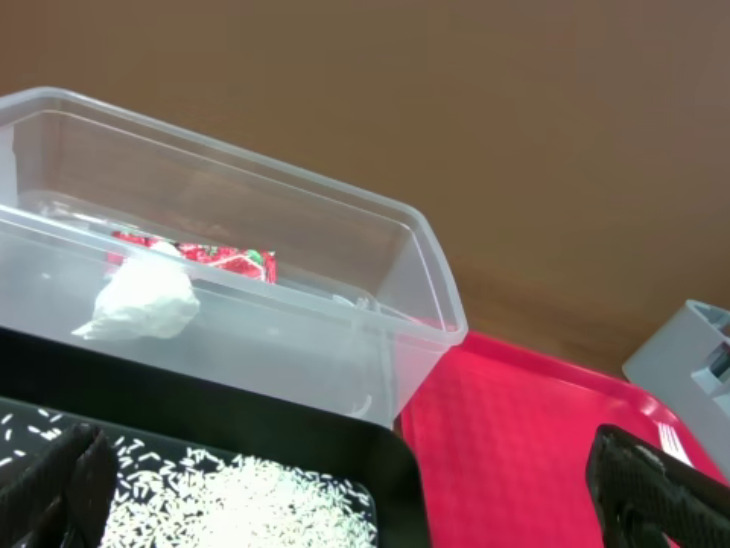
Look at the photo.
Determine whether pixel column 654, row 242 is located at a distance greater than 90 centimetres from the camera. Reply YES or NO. NO
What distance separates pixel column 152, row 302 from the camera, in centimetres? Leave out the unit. 25
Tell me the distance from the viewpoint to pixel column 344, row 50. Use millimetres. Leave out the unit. 526
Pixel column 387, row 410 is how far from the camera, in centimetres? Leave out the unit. 31
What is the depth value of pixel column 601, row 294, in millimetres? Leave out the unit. 701
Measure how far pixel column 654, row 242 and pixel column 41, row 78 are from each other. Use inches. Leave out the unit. 30
